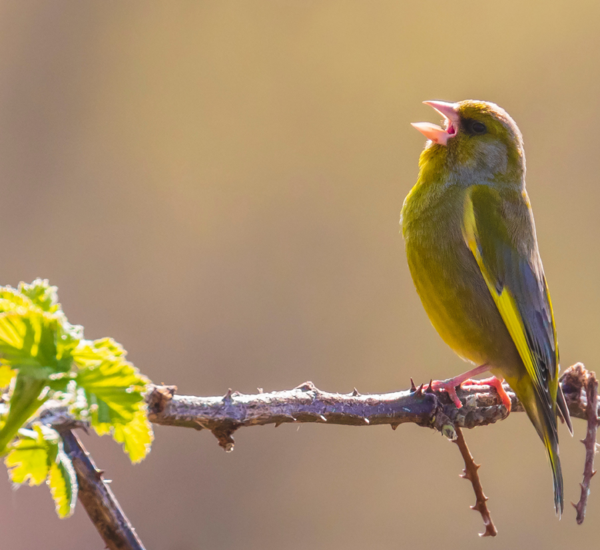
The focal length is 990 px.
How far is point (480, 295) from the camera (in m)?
0.343
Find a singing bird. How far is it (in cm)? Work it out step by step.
Position in the image: (483, 263)
Endpoints: (443, 103), (557, 513)
Apparent size = sqrt((557 - 443)**2 + (513 - 103)**2) = 426 px
Physical size ~ 15.0 cm
Depth = focal length * physical size / apparent size = 990 * 15.0 / 426 = 34.9 cm
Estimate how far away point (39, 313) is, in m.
0.160
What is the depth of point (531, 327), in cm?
34.4
